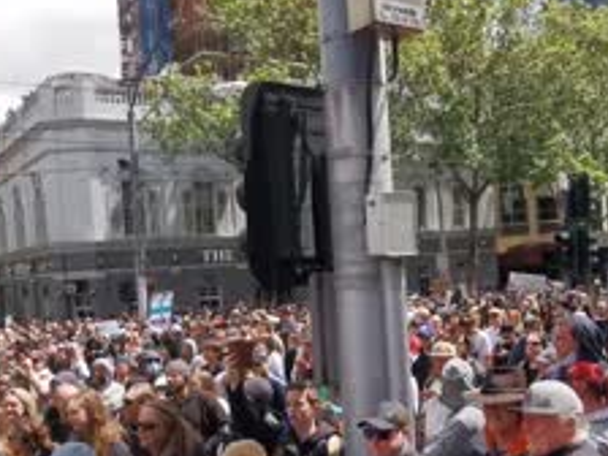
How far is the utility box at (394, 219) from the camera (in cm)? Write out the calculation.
Endpoints: (392, 190), (392, 257)
Physical span ≈ 30.2 cm
Span in pixels = 257 - 190 = 67 px
Focal length ≈ 1090 px
Distance = focal length * physical span / span in pixels = 1090 * 30.2 / 67 = 491.3 cm
